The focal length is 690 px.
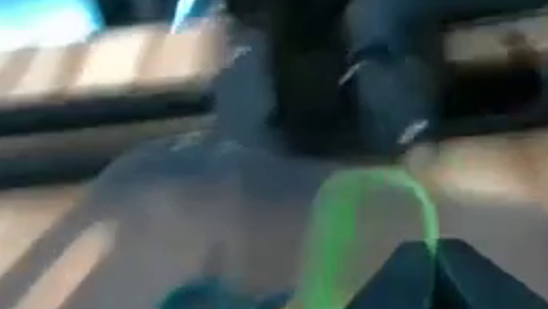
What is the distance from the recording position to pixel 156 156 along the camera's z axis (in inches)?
17.17

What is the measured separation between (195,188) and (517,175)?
18.6cm

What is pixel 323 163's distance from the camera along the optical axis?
0.407 metres

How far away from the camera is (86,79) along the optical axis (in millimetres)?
523

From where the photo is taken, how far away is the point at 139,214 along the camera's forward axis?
40.8 cm

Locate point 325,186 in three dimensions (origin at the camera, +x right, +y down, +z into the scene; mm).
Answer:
(30, 18, 396)

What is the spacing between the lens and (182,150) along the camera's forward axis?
0.433 meters

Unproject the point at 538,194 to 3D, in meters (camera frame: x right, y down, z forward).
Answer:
(0.145, 0.022, 0.364)

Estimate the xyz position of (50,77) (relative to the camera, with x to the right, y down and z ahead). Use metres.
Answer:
(-0.161, -0.056, 0.534)

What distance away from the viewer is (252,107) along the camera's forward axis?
0.423 meters

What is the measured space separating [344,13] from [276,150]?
98 millimetres

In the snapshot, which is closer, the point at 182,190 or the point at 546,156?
the point at 546,156

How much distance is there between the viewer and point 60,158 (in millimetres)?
442

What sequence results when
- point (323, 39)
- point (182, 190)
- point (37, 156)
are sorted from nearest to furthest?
point (323, 39) → point (182, 190) → point (37, 156)

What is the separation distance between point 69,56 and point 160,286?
26.2cm

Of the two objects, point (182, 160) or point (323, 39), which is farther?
point (182, 160)

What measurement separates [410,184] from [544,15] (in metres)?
0.251

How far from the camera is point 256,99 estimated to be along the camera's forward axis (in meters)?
0.423

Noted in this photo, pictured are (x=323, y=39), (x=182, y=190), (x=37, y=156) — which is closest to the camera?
(x=323, y=39)

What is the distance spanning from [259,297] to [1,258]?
15.3cm

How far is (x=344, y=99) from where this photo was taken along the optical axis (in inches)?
15.17

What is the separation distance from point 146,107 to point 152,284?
14.5 centimetres
